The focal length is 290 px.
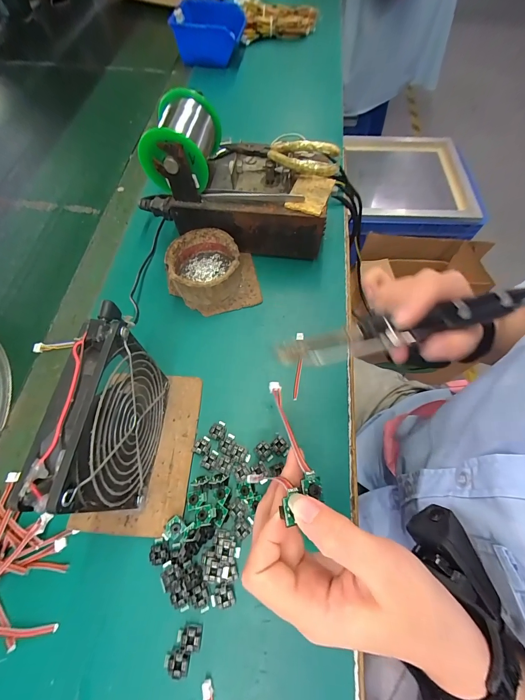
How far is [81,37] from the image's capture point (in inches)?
33.66

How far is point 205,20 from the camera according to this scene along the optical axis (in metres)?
0.688

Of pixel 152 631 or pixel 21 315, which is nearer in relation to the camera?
pixel 152 631

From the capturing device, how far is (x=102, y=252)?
390 millimetres

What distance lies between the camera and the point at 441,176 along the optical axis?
1.022 meters

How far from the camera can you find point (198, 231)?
1.138ft

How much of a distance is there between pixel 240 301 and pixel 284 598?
279 millimetres

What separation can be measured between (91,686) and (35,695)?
0.129 feet

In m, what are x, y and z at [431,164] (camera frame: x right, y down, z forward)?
(0.608, -0.669, 1.046)

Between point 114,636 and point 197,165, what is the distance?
1.370 feet

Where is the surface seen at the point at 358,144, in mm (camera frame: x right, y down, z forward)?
(353, -755, 1067)

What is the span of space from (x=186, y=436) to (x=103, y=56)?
121.4 cm

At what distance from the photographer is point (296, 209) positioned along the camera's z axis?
12.62 inches

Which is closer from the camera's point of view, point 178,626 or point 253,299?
point 178,626

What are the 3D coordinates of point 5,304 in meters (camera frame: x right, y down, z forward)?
(-0.319, -0.056, 0.360)

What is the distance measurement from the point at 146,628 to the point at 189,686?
0.049m

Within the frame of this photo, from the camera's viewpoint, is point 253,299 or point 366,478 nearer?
point 253,299

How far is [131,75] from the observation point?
624 mm

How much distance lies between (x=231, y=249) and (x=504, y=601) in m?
0.378

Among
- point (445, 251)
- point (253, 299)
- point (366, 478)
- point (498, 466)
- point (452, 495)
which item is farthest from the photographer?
point (445, 251)

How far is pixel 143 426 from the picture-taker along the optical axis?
0.243 metres

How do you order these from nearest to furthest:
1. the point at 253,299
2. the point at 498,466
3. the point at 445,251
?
the point at 498,466
the point at 253,299
the point at 445,251

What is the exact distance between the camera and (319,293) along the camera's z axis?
1.464ft
